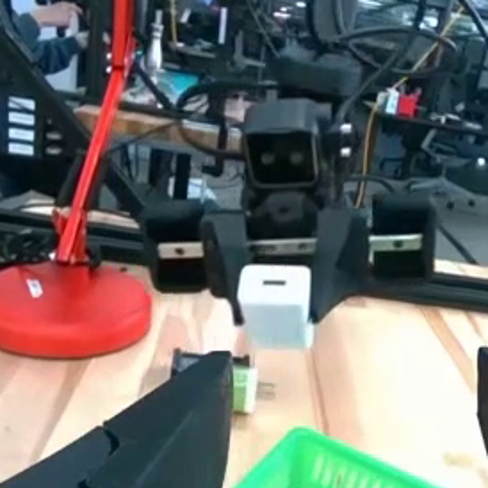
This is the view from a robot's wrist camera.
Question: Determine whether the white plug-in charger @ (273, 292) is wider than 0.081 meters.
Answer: nope

